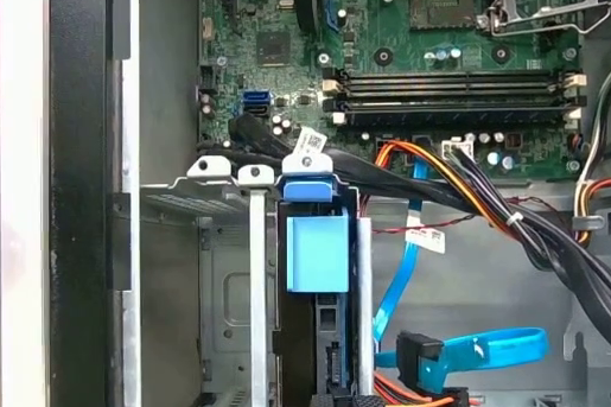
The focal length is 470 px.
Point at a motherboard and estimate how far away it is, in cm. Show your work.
Pixel: (366, 46)
Edge pixels: (201, 59), (578, 63)
Size in pixels = √((578 − 201)² + (63 − 59)²) = 377 px
Actual size ≈ 24.2 cm
Distance = focal length × actual size / size in pixels = 470 × 24.2 / 377 = 30.2 cm
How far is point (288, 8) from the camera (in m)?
0.304
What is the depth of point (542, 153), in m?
0.298
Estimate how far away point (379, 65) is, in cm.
30.3
